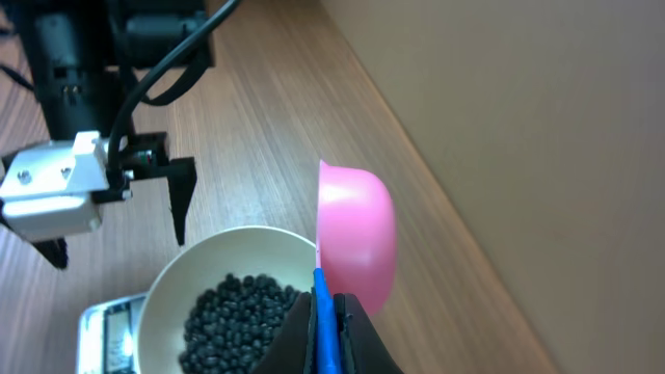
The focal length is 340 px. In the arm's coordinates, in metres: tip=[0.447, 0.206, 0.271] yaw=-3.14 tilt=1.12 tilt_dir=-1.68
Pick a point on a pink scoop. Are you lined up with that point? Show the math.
Pink scoop: pixel (347, 254)
Where the gripper would land if lowered straight down: (328, 310)
Error right in the picture ≈ 0.011 m
Error up in the picture ≈ 0.027 m
Picture right, in the arm's axes = (cos(yaw), sin(yaw)) = (cos(-3.14), sin(-3.14)) = (-1.000, -0.002)
Picture up, in the arm's axes = (-sin(yaw), cos(yaw)) = (0.002, -1.000)
Move = error right × picture right + error up × picture up = 0.011 × (-1.000, -0.002) + 0.027 × (0.002, -1.000) = (-0.011, -0.027) m
New position = tip + move = (0.447, 0.206) + (-0.011, -0.027) = (0.436, 0.179) m
Length of the move = √((-0.011)² + (-0.027)²) = 0.029 m
Lined up (within 0.02 m)? 0.029 ≥ 0.02, so no
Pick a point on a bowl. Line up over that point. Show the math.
Bowl: pixel (250, 249)
Where the gripper would land if lowered straight down: (328, 310)
Error right in the picture ≈ -0.031 m
Error up in the picture ≈ 0.122 m
Picture right, in the arm's axes = (cos(yaw), sin(yaw)) = (cos(-3.14), sin(-3.14)) = (-1.000, -0.002)
Picture up, in the arm's axes = (-sin(yaw), cos(yaw)) = (0.002, -1.000)
Move = error right × picture right + error up × picture up = -0.031 × (-1.000, -0.002) + 0.122 × (0.002, -1.000) = (0.031, -0.122) m
New position = tip + move = (0.447, 0.206) + (0.031, -0.122) = (0.478, 0.084) m
Length of the move = √(0.031² + (-0.122)²) = 0.126 m
Lined up already (within 0.02 m)? 0.126 ≥ 0.02, so no
